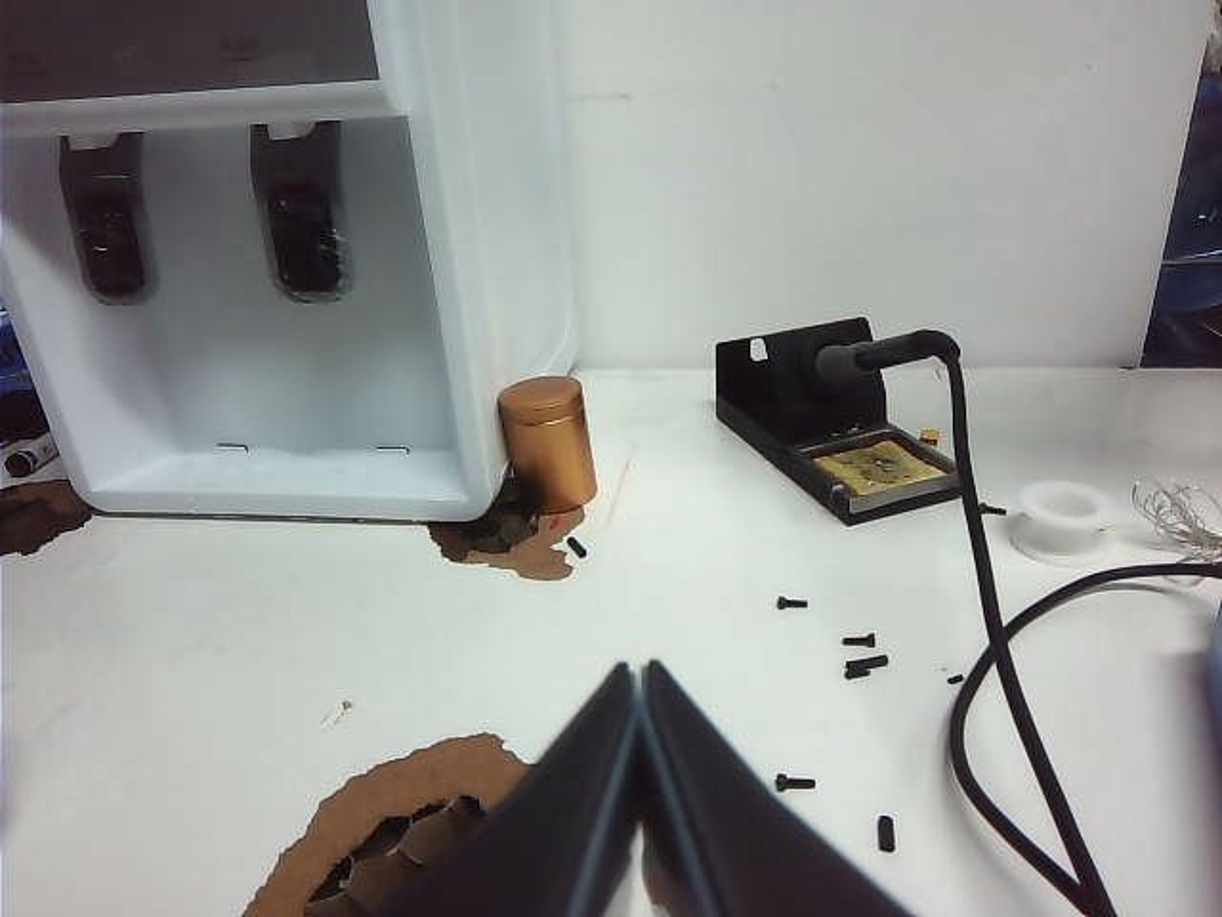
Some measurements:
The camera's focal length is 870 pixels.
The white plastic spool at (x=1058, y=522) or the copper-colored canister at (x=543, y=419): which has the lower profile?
The white plastic spool

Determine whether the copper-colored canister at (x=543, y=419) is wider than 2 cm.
Yes

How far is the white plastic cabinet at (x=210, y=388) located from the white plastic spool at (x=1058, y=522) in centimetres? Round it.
48 cm

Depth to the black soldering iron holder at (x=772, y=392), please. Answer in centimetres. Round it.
54 cm

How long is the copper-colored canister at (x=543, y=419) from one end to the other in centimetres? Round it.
8 cm

